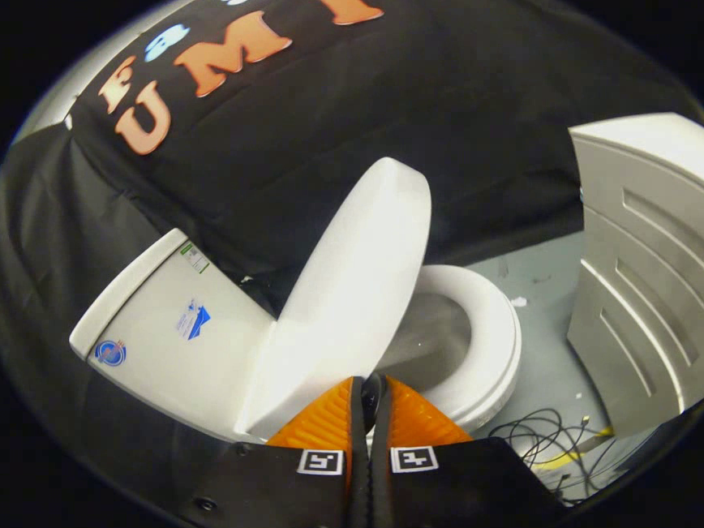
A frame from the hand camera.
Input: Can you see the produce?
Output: No.
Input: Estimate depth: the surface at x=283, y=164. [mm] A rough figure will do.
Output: 815 mm.
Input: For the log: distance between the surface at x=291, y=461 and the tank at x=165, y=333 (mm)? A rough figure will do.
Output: 387 mm.
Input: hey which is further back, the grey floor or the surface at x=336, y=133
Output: The surface at x=336, y=133.
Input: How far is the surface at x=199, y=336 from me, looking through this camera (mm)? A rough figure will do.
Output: 383 mm.
